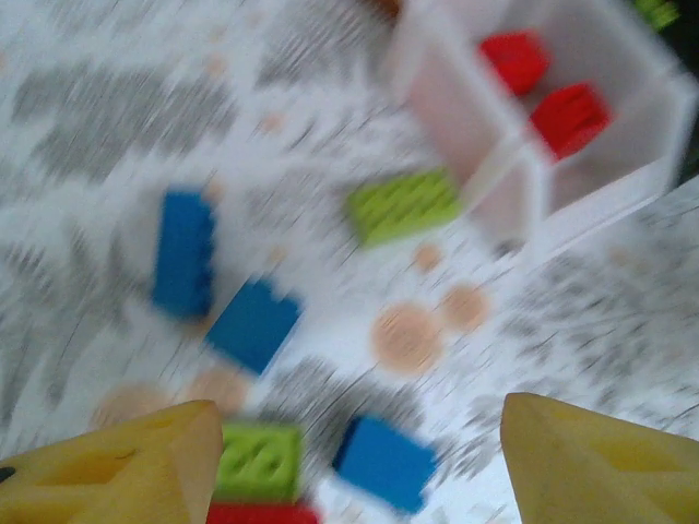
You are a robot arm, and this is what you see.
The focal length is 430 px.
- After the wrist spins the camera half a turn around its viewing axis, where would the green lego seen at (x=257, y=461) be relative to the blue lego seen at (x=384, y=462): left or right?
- right
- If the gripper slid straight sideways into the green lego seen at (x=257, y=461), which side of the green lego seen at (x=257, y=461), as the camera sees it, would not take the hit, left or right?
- left
